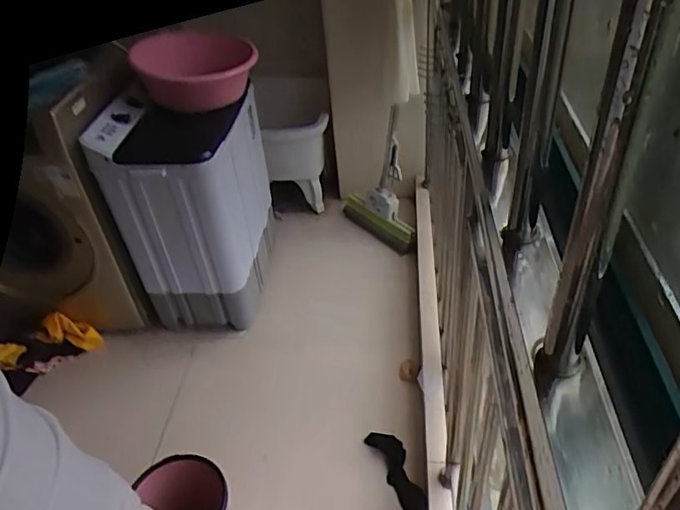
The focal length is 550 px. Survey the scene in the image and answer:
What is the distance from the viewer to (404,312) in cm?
193.9

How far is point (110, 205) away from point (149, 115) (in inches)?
10.36

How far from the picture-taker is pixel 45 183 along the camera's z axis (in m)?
1.410

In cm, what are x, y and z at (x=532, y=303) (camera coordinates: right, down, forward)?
(13.8, 3.5, 39.7)

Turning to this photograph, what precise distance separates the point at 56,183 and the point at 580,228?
1411mm

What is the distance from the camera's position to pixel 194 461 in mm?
1246

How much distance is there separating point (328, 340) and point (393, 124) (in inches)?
31.32

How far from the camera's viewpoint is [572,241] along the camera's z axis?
30.6 centimetres

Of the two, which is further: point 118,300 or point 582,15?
point 118,300

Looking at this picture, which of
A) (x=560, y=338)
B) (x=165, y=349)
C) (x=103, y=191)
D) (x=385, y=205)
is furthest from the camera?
(x=385, y=205)

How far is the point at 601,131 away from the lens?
0.252m

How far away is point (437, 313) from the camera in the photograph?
1.587m

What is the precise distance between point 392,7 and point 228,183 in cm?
68.8

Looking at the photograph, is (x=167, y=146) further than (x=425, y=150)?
No

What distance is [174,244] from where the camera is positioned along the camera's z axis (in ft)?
5.228

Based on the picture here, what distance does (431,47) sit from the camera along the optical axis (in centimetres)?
127.8

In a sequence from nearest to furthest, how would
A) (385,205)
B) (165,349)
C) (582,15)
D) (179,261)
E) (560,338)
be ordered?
(560,338) → (582,15) → (179,261) → (165,349) → (385,205)

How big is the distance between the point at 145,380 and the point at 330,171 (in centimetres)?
113.9

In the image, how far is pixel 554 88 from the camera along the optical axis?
39.3 cm

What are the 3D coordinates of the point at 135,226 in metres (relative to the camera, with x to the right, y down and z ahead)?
(-0.571, -0.081, 1.545)

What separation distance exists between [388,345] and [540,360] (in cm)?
155.2

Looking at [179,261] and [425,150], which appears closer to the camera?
[179,261]

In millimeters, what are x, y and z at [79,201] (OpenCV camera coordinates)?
(-692, -143, 1470)
